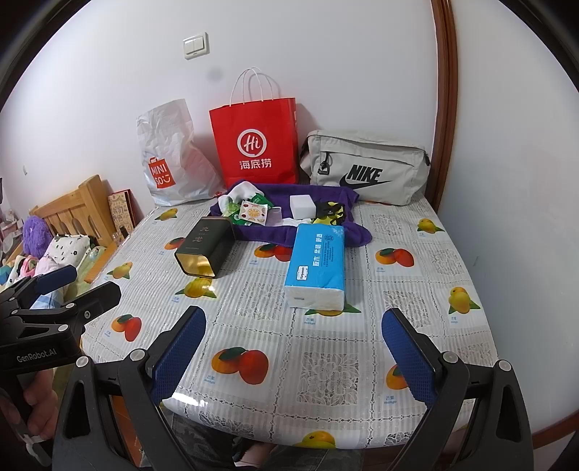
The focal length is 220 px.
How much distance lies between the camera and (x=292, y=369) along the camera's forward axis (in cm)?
27.0

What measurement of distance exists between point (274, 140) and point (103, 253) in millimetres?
967

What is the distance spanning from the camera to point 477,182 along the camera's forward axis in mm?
464

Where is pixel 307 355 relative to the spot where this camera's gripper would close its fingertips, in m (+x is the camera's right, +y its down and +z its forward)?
(0.018, 0.116, 0.156)

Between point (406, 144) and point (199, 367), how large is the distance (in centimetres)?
68.1

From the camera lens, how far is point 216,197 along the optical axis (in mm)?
668

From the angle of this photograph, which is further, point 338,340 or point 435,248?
point 435,248

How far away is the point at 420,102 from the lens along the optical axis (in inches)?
20.97

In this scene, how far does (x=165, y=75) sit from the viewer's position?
50.9 centimetres

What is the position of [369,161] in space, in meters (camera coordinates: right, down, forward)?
(0.200, -0.226, 0.538)

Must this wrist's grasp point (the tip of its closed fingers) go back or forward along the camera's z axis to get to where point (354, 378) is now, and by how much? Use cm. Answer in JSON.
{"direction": "forward", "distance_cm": 12.4}

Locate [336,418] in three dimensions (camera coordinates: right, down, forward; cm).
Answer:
(5.2, 21.3, 21.3)

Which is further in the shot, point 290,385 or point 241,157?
point 241,157

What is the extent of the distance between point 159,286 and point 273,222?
29.5 centimetres

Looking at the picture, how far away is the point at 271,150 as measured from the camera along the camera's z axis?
584 mm

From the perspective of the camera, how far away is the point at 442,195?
0.674 metres

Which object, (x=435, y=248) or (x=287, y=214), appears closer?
(x=435, y=248)

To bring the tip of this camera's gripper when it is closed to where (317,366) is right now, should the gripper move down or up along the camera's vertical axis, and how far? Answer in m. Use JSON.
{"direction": "down", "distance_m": 0.126}

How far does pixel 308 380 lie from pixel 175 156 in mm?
612

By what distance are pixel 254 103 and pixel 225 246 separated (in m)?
0.388

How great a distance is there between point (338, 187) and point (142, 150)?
22.94 inches

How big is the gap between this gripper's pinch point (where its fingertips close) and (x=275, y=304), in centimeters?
23.9

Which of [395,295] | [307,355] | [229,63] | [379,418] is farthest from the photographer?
[229,63]

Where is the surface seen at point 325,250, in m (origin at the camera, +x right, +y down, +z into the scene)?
(0.051, 0.006, 0.361)

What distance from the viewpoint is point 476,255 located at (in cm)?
49.3

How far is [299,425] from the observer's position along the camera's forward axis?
209 millimetres

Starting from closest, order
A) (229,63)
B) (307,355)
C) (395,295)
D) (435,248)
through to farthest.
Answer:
(307,355) → (395,295) → (435,248) → (229,63)
